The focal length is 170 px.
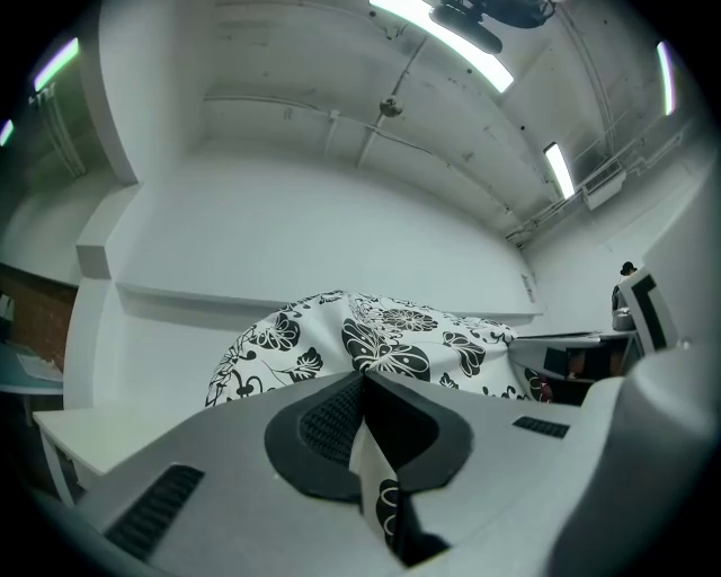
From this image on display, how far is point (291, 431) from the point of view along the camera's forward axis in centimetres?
4.7

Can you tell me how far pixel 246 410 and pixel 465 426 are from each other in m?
0.09

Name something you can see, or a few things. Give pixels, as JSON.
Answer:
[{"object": "cushion", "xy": [371, 345]}]

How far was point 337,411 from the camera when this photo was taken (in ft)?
0.24

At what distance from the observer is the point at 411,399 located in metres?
0.07

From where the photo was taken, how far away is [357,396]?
91 mm

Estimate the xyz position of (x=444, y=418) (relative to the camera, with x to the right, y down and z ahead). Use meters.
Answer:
(0.032, 0.051, 0.052)

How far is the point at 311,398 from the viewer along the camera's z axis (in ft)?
0.23

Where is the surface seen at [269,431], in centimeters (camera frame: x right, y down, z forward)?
(-3.2, 5.0, 4.5)

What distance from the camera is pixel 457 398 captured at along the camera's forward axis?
2.60 inches

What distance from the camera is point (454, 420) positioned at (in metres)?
0.05

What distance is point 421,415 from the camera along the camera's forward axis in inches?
2.33
